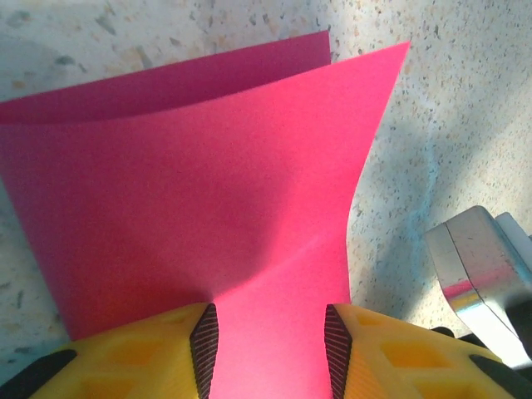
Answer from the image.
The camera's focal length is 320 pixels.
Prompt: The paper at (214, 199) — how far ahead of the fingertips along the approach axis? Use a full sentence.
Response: Depth-wise, along the approach, the paper at (214, 199) lies in front of the fingers by 0.8 cm.

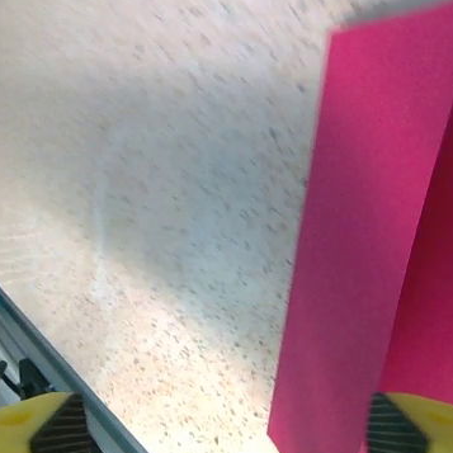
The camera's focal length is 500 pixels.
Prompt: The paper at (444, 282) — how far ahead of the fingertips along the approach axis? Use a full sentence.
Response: Depth-wise, along the approach, the paper at (444, 282) lies in front of the fingers by 8.8 cm.

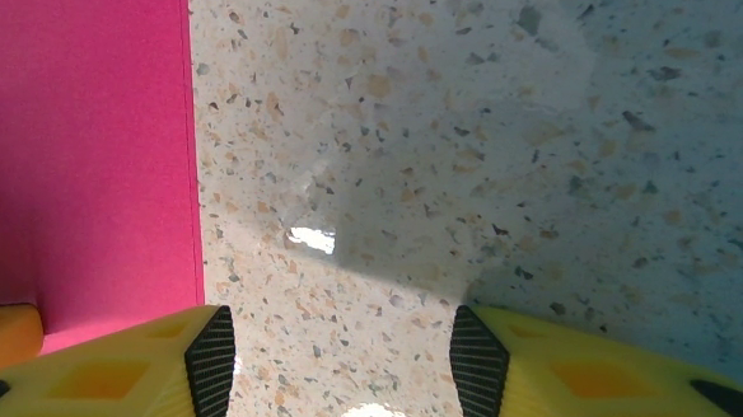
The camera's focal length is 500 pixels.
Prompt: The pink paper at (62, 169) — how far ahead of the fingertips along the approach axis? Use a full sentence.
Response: Depth-wise, along the approach, the pink paper at (62, 169) lies in front of the fingers by 4.6 cm.

